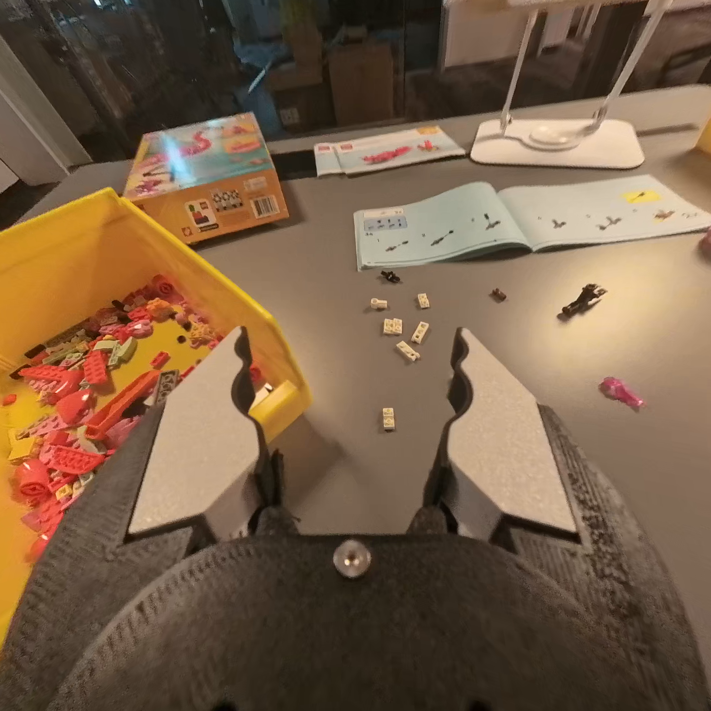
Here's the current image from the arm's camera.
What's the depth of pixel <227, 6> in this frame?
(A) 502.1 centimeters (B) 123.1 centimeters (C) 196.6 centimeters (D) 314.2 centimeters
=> (D)
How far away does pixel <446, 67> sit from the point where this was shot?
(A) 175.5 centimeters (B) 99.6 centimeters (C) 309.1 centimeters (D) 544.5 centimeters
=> (C)
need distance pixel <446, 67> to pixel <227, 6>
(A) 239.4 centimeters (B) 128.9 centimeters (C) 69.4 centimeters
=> (A)
